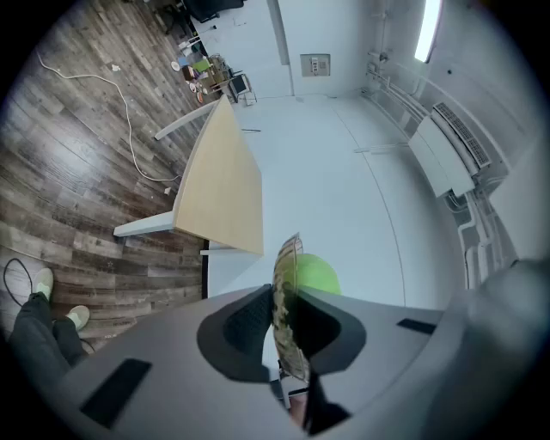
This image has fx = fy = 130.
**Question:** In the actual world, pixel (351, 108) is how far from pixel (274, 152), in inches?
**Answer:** Close to 70.5 in.

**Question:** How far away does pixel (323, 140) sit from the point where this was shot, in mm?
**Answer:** Roughly 1586 mm.

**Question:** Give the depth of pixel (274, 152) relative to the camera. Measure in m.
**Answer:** Around 1.660 m.

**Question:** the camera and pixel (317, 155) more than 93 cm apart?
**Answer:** Yes.

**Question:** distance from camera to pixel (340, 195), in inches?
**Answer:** Approximately 51.2 in.

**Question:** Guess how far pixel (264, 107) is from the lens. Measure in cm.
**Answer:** 210.2 cm from the camera.

